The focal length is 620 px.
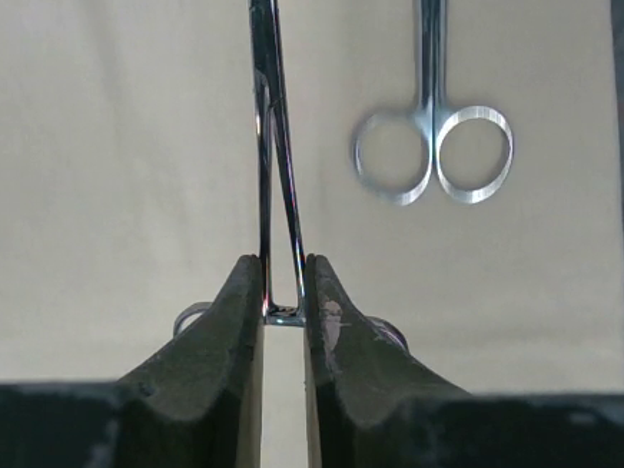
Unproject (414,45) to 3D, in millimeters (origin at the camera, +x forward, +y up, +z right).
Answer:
(203, 63, 34)

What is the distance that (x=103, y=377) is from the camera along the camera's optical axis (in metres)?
0.235

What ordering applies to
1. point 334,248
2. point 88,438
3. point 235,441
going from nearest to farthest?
point 88,438, point 235,441, point 334,248

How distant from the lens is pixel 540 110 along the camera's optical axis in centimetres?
20.9

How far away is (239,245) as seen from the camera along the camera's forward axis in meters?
0.222

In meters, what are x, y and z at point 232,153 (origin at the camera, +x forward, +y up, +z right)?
(0.213, 0.028, -0.028)

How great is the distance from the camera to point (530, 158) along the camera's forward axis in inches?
8.39

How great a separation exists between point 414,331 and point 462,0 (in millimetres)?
117

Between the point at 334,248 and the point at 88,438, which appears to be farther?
the point at 334,248

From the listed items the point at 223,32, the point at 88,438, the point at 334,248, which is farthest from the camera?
the point at 334,248

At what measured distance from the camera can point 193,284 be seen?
226 millimetres

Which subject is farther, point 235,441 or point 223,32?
point 223,32

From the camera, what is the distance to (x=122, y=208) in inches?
8.57

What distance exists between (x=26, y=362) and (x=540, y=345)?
7.55 inches

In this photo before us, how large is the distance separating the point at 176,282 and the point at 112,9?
97 mm

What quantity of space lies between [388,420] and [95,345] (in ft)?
0.692

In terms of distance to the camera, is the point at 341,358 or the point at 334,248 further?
the point at 334,248

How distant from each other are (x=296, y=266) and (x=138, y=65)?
89mm

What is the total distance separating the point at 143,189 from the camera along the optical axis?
0.709 feet

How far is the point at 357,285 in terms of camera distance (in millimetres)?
226

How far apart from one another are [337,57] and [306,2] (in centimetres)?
2.1

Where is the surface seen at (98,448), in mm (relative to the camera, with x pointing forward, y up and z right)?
(35, -12, -12)

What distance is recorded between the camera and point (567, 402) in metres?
0.036
